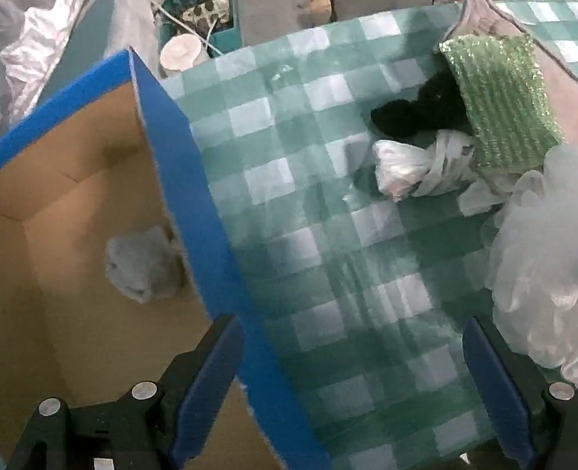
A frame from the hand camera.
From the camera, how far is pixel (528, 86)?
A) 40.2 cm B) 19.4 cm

B

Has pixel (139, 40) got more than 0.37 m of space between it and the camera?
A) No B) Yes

B

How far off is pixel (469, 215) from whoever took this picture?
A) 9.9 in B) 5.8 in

A

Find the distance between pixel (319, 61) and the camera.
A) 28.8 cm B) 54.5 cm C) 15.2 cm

A

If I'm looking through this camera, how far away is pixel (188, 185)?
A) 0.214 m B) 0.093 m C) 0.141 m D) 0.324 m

A

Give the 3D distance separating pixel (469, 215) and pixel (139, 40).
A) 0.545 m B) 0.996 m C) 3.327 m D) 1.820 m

B

